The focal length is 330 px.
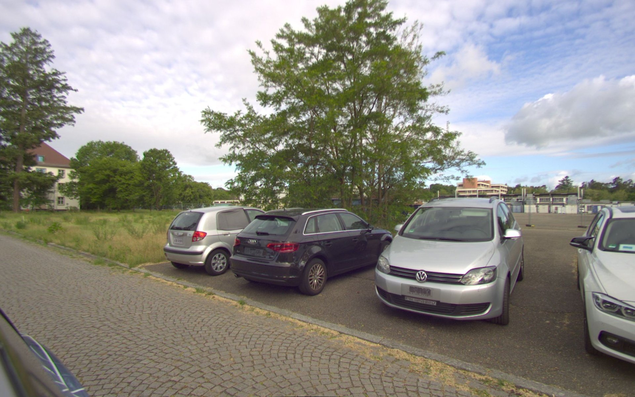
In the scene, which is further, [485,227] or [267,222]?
[267,222]

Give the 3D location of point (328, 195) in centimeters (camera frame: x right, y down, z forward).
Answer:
(59, -7, 1231)

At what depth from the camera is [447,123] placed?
1602 centimetres

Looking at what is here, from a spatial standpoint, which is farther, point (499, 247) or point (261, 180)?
point (261, 180)

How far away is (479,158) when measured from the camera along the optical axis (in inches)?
589

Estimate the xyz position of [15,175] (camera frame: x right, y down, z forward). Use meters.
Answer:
(-44.25, -3.10, 49.10)

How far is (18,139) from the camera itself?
4938 cm

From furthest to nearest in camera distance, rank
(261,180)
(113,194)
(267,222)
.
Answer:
(113,194) > (261,180) > (267,222)

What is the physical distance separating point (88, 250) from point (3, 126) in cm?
6109

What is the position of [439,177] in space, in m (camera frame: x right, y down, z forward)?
(5.62, -0.84, 14.62)

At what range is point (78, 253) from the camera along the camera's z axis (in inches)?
441

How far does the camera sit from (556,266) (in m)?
7.33

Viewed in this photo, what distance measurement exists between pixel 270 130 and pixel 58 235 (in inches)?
464

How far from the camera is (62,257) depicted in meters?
10.5

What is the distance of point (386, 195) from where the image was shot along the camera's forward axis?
57.1 feet

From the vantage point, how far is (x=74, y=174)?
78118mm

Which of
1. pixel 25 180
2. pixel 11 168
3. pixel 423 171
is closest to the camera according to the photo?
pixel 423 171

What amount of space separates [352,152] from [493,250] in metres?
8.67

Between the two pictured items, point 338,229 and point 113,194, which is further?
point 113,194

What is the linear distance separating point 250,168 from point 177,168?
55.5 m

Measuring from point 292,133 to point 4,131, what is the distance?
5846 cm

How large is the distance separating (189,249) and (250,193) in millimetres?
5632

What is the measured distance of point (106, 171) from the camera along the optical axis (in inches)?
2590
